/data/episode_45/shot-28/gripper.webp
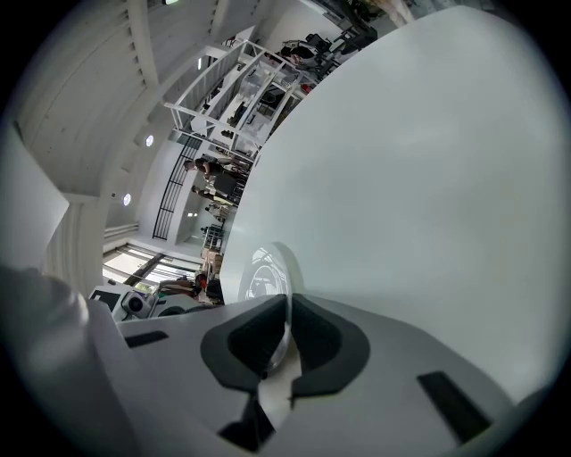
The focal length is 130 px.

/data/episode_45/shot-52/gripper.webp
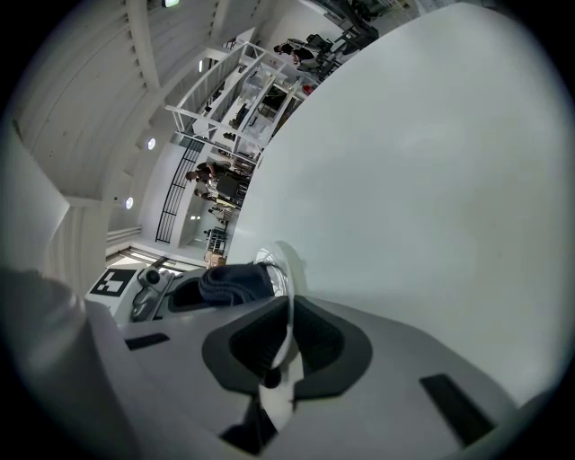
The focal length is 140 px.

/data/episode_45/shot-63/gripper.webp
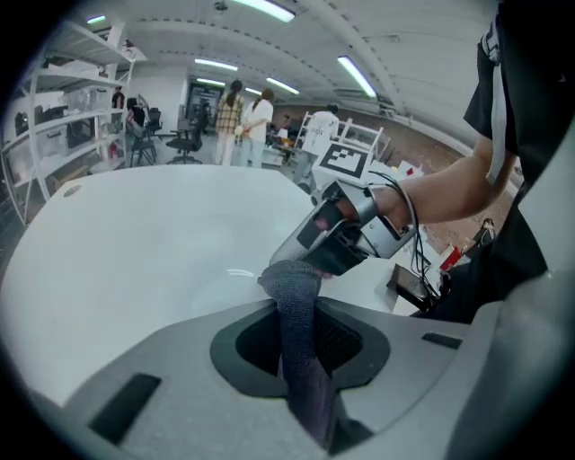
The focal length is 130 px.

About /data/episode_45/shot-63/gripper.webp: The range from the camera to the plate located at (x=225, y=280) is 0.17 metres.
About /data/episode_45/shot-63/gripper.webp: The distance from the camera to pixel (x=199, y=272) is 0.16 metres.
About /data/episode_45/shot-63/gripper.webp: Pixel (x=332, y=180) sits 0.15 metres from the camera.
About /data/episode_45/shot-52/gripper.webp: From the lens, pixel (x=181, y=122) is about 1.38 metres away.
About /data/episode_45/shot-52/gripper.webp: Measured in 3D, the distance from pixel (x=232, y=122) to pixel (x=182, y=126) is 0.88 metres.
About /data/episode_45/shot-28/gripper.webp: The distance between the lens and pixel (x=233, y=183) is 2.81 metres.
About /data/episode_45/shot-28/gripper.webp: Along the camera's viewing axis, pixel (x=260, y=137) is 1.70 metres out.
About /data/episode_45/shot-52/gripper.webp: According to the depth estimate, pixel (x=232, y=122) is 1.49 metres from the camera.
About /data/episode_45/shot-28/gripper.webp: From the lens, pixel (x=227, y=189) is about 2.76 metres away.
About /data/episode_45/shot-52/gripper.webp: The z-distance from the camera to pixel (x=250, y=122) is 1.54 metres.
